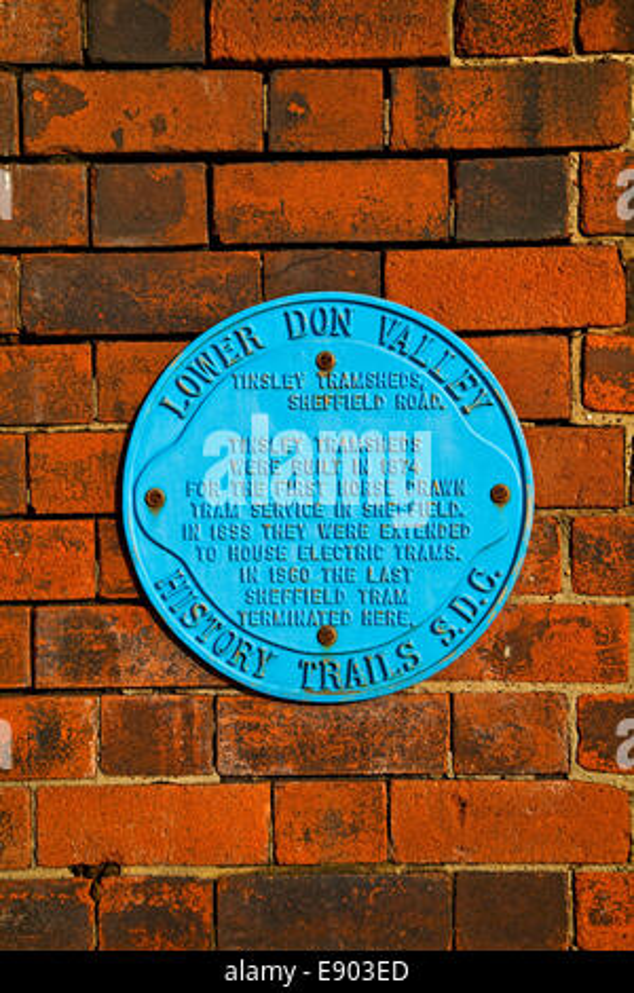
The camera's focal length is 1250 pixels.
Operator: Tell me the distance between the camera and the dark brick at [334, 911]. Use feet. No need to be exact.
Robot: ~4 ft
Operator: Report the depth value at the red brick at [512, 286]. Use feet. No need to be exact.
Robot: ~4 ft
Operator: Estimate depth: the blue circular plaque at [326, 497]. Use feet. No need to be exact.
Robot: ~4 ft
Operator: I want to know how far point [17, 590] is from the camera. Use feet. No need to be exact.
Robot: ~4 ft
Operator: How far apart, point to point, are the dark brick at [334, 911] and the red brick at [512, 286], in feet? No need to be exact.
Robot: ~2 ft
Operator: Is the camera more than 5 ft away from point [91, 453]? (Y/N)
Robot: N
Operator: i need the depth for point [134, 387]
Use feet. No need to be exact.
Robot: ~4 ft
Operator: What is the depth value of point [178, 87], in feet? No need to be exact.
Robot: ~4 ft
